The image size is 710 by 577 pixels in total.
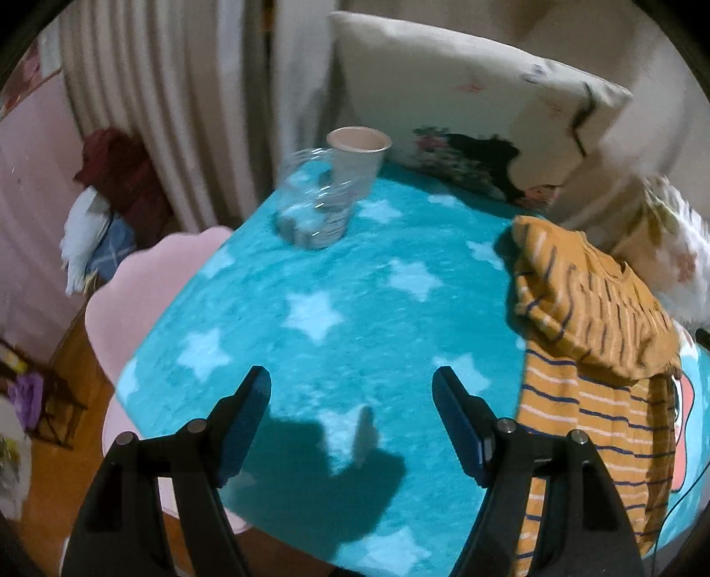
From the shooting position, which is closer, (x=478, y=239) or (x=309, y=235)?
(x=309, y=235)

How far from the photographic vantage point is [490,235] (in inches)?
13.12

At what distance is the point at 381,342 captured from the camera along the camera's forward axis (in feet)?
0.810

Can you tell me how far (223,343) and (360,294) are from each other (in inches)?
5.64

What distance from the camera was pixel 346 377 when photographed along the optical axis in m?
0.228

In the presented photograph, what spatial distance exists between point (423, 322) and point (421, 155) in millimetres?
252

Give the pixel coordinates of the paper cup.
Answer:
(357, 156)

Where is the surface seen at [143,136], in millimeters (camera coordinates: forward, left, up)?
(613, 720, 556)

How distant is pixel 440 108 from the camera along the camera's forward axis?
10.33 inches

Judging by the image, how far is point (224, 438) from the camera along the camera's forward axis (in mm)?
66

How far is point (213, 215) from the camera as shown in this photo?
29.97 inches

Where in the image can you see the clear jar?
[315, 209]

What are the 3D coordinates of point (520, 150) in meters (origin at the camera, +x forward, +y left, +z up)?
(0.261, -0.214, 0.186)

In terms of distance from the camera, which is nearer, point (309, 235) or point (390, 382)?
point (390, 382)

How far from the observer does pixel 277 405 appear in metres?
0.210

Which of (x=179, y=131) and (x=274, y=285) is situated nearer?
(x=274, y=285)

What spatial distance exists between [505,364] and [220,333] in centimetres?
28.3

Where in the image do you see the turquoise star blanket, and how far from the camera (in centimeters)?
[320, 284], 27.7 centimeters

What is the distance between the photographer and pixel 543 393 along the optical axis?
0.699 feet

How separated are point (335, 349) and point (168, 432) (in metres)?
0.178
